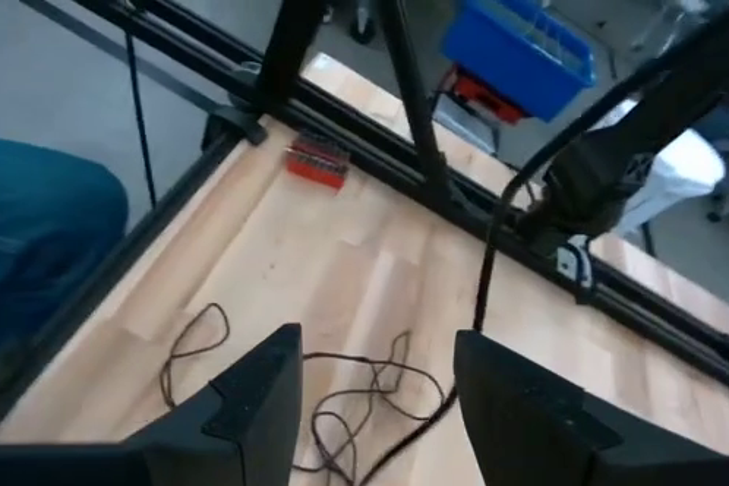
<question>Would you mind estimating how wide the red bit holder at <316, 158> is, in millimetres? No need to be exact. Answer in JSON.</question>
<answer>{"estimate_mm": 69}</answer>
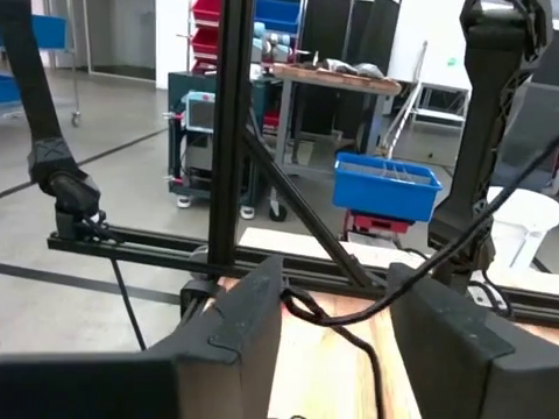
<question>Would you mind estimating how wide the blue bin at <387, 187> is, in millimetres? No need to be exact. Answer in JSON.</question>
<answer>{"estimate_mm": 513}</answer>
